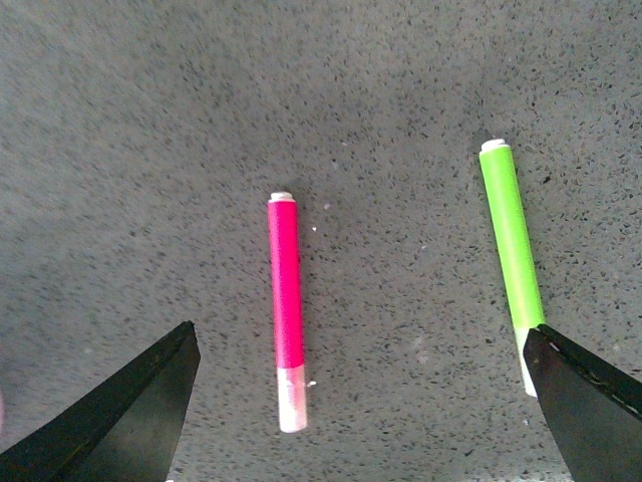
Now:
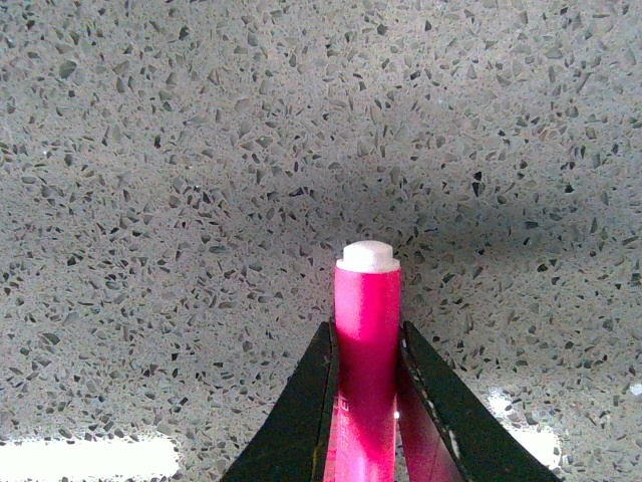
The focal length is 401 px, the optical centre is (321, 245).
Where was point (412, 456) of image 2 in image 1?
on the gripper
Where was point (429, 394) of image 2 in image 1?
on the gripper
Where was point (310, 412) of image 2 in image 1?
on the gripper
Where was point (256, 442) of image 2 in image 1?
on the gripper
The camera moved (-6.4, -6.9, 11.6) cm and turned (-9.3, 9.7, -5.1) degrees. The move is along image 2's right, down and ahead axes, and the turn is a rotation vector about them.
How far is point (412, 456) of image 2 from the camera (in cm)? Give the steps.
Match in image 1: it moves with the camera, so can't triangulate
Depth ≈ 7.3 cm
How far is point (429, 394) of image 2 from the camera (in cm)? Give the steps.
Match in image 1: it moves with the camera, so can't triangulate
Depth ≈ 7.2 cm
